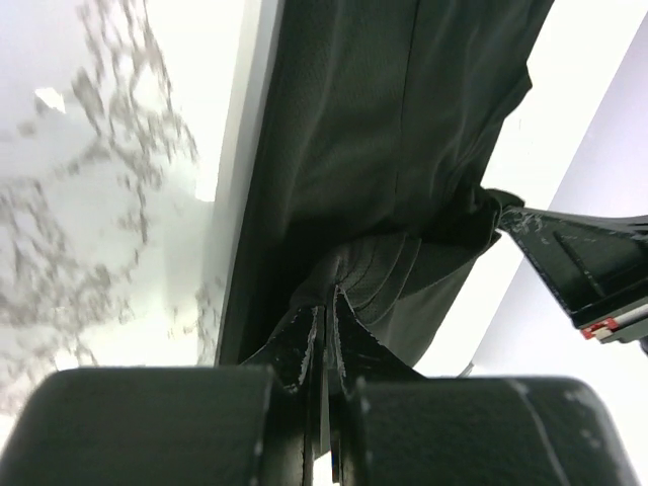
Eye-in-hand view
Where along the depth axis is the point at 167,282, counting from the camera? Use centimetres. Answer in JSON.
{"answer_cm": 12.7}
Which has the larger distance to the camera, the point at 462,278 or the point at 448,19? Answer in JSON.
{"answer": "point at 462,278"}
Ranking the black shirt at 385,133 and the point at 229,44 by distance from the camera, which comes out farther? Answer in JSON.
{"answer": "black shirt at 385,133"}
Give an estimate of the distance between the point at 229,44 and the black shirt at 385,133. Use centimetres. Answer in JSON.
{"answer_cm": 8.8}
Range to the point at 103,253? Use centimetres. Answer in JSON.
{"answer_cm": 10.6}
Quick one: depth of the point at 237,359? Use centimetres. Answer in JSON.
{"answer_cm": 16.5}
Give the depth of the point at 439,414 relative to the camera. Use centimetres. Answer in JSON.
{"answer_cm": 3.1}
